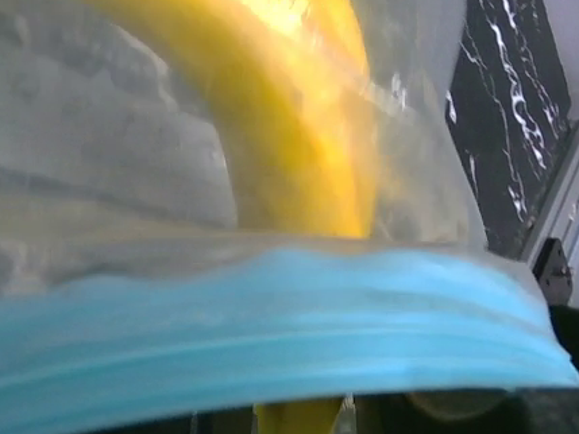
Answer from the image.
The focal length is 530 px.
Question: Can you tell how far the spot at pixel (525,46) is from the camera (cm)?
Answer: Approximately 45.1 cm.

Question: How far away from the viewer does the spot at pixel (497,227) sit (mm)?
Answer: 402 mm.

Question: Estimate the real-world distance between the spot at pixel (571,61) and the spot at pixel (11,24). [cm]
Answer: Close to 52.9 cm.

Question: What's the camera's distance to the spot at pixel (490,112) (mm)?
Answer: The spot at pixel (490,112) sits about 398 mm away.

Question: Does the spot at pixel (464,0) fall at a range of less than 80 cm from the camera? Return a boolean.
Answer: True

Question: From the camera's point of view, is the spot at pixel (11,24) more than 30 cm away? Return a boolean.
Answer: False

